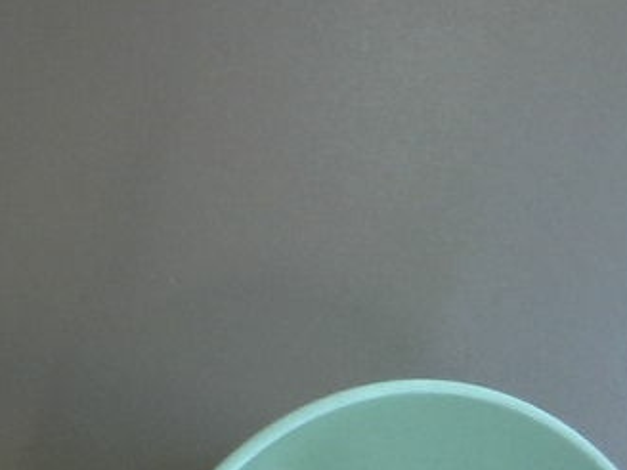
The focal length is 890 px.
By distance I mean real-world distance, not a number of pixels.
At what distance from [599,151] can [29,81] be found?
178 millimetres

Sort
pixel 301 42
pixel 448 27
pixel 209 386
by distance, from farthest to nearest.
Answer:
pixel 448 27
pixel 301 42
pixel 209 386

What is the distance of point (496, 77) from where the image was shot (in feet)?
0.952

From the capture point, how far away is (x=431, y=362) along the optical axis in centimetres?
26.0

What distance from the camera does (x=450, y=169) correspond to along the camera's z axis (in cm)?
27.7

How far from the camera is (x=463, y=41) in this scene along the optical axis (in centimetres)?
28.9

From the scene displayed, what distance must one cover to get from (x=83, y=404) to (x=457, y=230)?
12.2 cm

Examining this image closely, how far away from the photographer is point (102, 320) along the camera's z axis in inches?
8.94

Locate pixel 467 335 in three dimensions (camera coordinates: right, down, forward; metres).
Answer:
(0.045, 0.030, 0.267)

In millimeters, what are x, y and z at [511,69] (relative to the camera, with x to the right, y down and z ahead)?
(61, -51, 293)

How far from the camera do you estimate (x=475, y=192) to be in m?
0.278

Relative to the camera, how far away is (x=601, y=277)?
11.35 inches

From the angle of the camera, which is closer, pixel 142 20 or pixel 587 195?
pixel 142 20

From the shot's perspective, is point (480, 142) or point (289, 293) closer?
point (289, 293)

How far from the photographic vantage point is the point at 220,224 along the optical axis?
0.805ft

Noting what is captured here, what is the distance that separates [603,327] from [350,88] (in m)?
0.106

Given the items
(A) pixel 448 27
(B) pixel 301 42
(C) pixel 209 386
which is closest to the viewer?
(C) pixel 209 386

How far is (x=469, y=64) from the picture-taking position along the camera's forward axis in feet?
0.944

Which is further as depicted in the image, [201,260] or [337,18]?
[337,18]

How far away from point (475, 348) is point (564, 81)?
0.094 m

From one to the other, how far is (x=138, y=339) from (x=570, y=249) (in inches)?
5.44

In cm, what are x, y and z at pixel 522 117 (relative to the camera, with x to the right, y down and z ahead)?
(6.4, -3.6, 29.1)

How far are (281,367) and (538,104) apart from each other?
0.121 meters
